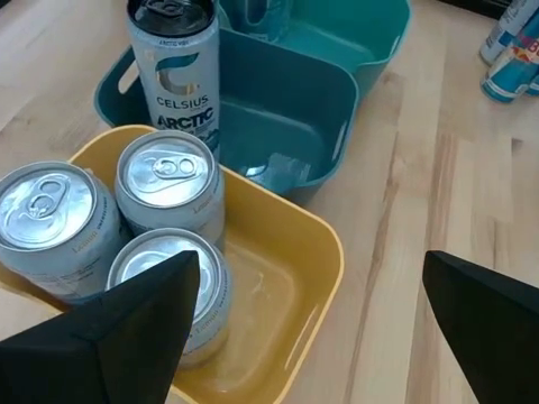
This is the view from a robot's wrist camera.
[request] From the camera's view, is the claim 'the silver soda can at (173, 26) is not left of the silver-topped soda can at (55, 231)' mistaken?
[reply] no
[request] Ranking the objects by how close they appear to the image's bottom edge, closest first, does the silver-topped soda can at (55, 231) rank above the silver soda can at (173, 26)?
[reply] yes
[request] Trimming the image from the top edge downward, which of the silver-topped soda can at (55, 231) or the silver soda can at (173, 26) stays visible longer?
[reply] the silver-topped soda can
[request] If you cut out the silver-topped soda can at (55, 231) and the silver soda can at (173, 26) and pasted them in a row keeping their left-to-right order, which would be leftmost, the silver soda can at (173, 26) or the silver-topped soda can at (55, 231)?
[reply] the silver-topped soda can
